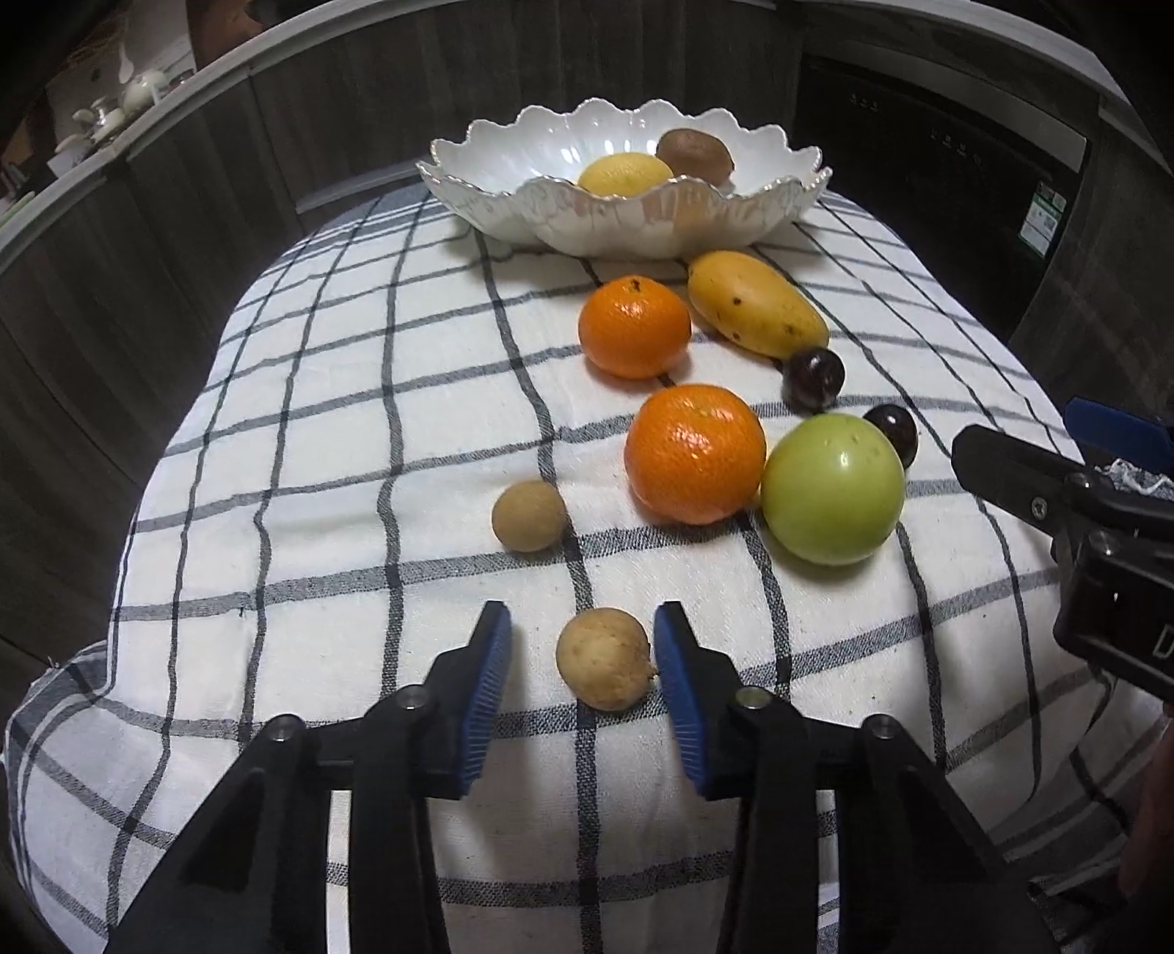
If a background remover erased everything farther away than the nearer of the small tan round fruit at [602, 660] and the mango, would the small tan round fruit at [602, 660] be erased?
No.
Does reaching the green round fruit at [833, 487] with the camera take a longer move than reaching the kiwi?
No.
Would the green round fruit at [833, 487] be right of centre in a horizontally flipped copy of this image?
No.
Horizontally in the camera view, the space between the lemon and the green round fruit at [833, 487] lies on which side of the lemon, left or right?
Right.
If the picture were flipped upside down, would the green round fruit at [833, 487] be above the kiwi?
Yes.
